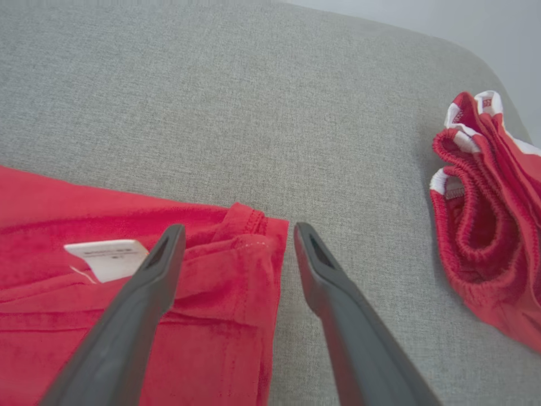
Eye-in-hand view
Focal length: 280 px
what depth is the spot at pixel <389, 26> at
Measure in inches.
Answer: 13.5 in
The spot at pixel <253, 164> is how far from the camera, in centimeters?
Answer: 19.6 cm
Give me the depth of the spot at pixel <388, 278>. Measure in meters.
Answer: 0.181 m
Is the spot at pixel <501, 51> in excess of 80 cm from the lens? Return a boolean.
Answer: false
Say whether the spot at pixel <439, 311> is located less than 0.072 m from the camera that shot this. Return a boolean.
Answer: false
